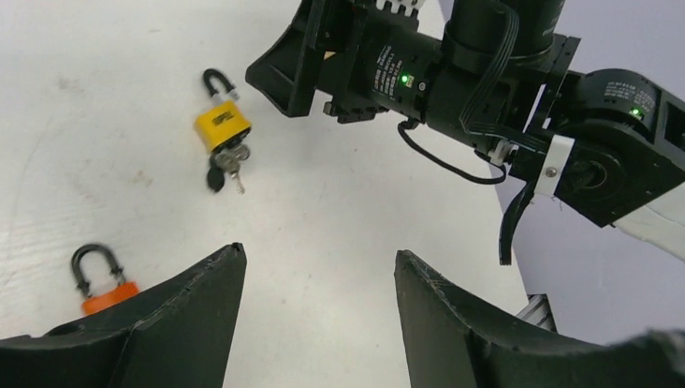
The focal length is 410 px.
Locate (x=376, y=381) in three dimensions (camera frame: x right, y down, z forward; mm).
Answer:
(41, 228, 484)

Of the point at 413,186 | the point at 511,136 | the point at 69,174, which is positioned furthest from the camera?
the point at 413,186

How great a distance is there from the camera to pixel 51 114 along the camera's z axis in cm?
32.9

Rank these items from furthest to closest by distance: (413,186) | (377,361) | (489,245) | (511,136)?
(489,245) → (413,186) → (377,361) → (511,136)

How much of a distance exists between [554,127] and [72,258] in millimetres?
357

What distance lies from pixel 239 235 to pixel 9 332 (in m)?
0.197

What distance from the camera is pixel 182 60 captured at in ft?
1.352

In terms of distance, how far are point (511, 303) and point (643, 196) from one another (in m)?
0.523

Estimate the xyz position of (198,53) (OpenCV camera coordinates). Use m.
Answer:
(-0.151, -0.147, 0.426)

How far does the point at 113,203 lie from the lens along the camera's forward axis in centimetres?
34.4

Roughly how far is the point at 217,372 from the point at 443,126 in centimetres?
21.2

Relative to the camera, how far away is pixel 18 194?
0.995ft

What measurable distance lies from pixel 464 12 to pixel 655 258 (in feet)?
2.016

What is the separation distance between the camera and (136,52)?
385 mm

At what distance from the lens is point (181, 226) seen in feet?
1.237

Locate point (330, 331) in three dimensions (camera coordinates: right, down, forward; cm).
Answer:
(-1.4, 15.7, 45.8)

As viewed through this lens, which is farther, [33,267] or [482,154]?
[33,267]

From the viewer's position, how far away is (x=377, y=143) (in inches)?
22.43

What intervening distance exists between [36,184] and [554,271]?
2.557ft

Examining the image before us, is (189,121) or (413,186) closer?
(189,121)

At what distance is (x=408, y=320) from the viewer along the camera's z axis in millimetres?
120

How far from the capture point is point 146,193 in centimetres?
36.3

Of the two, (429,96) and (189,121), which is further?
(189,121)
